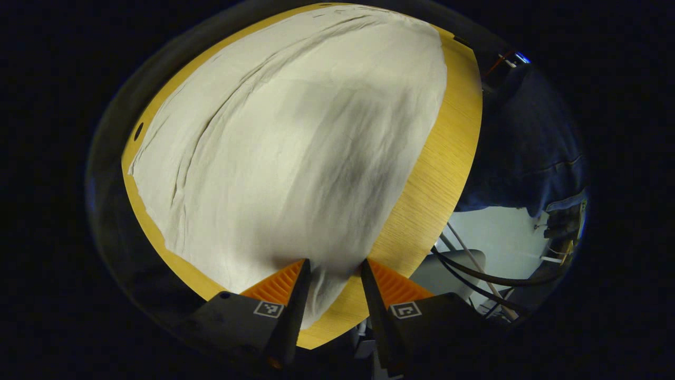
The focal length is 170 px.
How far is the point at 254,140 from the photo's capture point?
5.09 inches

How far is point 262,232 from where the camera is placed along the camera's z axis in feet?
0.425

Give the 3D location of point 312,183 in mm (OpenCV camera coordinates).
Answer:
(-19, -8, 129)

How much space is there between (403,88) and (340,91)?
68 millimetres

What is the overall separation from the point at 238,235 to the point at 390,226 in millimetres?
133

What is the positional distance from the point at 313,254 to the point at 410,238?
3.28 inches

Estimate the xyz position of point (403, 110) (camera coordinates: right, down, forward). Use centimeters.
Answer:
(6.3, -8.9, 13.3)

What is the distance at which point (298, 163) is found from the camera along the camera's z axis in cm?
12.9

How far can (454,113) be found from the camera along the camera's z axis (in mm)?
136

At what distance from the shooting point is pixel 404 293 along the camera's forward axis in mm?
81

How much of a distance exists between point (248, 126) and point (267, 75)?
0.264 ft

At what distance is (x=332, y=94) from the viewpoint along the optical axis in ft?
0.435

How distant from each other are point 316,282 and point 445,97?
0.263m

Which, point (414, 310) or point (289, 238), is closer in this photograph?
point (414, 310)

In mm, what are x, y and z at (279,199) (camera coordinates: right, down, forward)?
(-46, 5, 129)

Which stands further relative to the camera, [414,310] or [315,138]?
[315,138]

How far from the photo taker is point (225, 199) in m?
0.127

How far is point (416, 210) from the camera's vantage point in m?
0.130

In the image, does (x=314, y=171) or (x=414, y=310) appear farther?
(x=314, y=171)

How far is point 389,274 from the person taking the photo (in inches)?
4.13

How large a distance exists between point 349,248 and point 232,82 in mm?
245
